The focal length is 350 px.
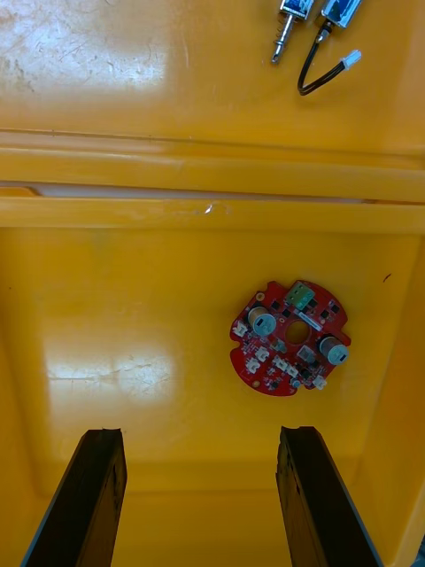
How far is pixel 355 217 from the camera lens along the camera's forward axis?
16.7 cm

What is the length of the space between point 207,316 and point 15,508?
9.17 inches

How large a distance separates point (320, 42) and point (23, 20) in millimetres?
162

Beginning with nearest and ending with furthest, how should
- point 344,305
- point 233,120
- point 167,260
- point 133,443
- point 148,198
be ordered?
point 148,198
point 233,120
point 167,260
point 344,305
point 133,443

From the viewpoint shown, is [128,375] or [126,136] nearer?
[126,136]

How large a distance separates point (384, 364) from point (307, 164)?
0.20 meters

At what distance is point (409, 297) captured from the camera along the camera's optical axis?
0.840 feet

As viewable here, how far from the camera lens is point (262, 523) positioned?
31.1 centimetres

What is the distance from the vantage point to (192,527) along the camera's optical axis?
304 mm

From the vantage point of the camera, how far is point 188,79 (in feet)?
0.65

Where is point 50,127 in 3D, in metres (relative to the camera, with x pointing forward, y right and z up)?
(0.205, -0.092, 0.088)

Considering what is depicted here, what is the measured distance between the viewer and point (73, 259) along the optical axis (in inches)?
9.24

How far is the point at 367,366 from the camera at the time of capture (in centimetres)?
28.1

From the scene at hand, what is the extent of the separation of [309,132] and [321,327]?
0.14 meters

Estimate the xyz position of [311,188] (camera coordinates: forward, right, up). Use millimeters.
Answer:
(161, 50, 40)

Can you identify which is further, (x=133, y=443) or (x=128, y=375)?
(x=133, y=443)

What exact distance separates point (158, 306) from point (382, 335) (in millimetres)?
176

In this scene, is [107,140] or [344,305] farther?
[344,305]

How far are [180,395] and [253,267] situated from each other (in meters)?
0.12

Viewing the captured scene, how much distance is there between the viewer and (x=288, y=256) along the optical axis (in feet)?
0.79

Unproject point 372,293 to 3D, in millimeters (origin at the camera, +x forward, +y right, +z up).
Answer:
(256, 124, -14)

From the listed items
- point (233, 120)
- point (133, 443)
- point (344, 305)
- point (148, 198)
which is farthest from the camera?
point (133, 443)

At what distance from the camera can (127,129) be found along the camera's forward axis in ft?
0.68
